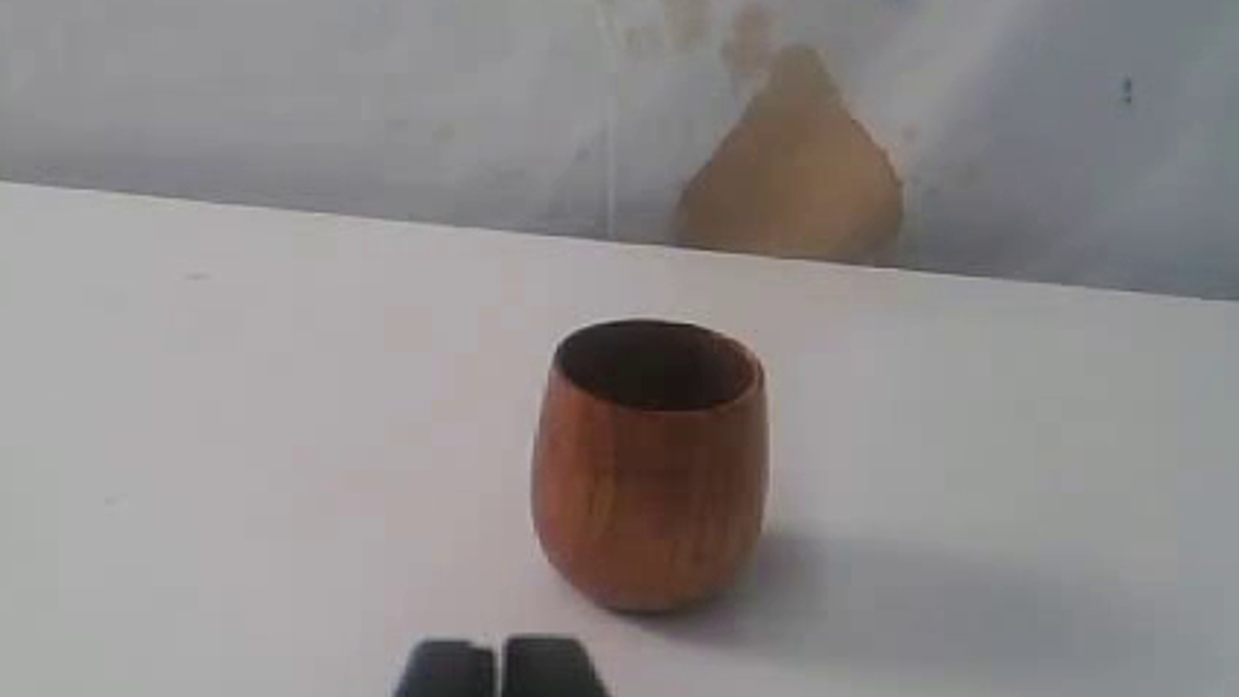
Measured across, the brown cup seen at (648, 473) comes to seventy-two millimetres.
